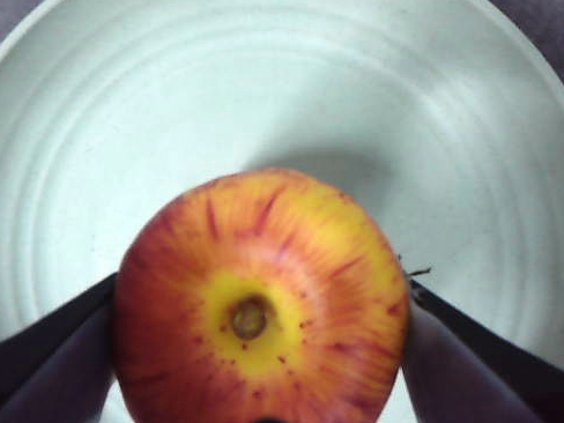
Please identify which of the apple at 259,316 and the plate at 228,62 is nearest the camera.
the apple
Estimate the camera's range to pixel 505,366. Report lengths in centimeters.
approximately 9.8 centimeters
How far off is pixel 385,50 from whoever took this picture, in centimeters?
approximately 15.8 centimeters
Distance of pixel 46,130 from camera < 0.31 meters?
yep
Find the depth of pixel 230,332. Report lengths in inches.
approximately 4.2 inches
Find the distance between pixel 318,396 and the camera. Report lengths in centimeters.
approximately 10.5 centimeters
